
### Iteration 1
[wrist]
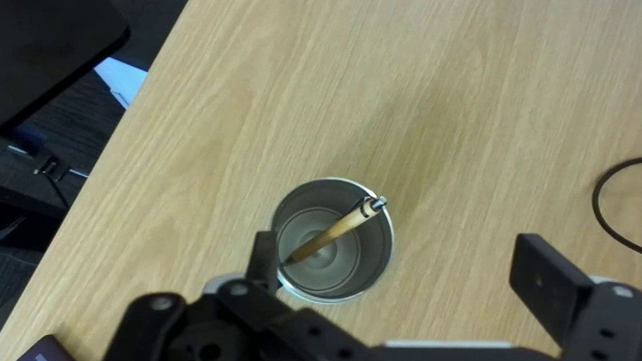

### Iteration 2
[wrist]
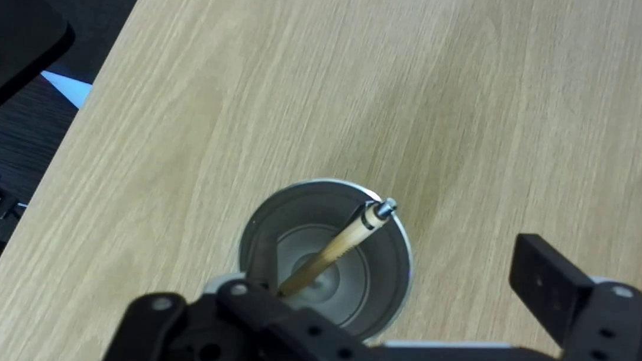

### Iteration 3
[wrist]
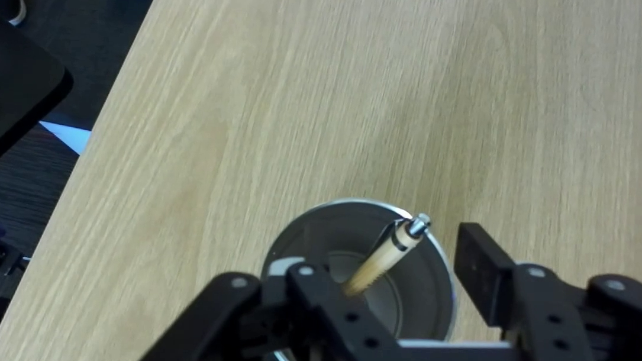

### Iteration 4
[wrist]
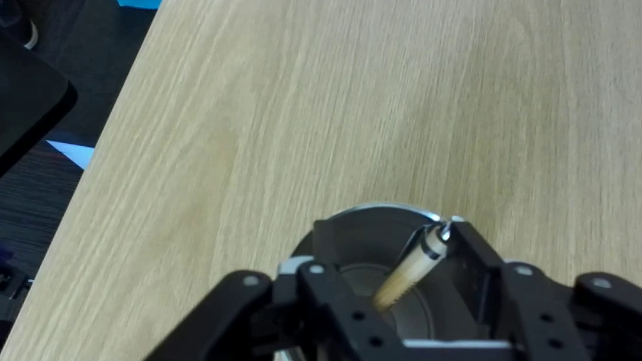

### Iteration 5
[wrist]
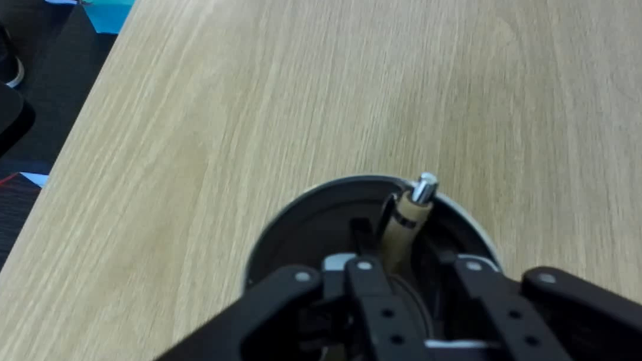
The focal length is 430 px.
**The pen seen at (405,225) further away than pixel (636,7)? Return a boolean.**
False

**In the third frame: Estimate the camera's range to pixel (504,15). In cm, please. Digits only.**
38.7

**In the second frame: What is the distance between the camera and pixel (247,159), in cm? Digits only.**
34.1

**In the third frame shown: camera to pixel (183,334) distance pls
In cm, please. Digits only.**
9.5

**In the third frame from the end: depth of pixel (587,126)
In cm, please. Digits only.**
34.8

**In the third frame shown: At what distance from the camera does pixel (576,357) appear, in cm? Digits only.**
8.2

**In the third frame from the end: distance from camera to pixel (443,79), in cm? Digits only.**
36.1

